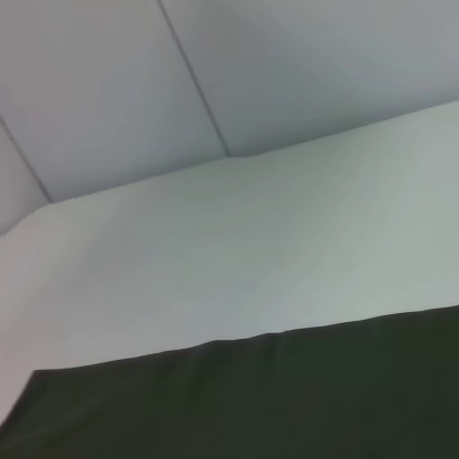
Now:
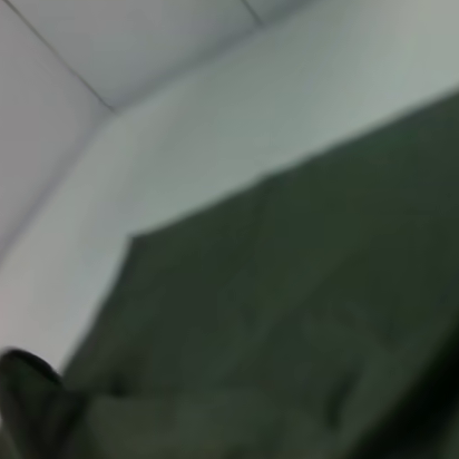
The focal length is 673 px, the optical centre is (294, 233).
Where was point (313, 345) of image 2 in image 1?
out of view
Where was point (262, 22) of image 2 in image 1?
[232, 153]
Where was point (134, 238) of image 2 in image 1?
[37, 373]
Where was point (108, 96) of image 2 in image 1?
[48, 183]
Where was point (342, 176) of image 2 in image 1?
[304, 371]
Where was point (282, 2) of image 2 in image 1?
[258, 140]
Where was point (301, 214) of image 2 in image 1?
[249, 406]
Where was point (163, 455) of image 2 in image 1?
out of view
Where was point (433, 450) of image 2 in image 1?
out of view
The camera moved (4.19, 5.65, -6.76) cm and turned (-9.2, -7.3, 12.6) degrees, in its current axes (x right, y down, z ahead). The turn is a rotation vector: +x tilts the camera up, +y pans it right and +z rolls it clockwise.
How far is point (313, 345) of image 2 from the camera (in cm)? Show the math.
Match in image 1: out of view, so can't triangulate
Depth ≈ 41.5 cm
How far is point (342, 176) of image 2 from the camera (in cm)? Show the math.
Match in image 1: (304, 371)
Lens distortion: small
Corrected for the turn = (304, 371) rotated by (9.2, 7.3, -12.6) degrees = (407, 248)
Disparity in y = 248 - 176 = 72 px
Pixels from centre = 248 - 233 = 15 px
Depth = (focal length * move down - pixels from centre * move ahead) / disparity = (673 * 5.65 - 15 * (-6.76)) / 72 = (3802.45 - (-101.4)) / 72 = 3903.85 / 72 = 54.2 cm
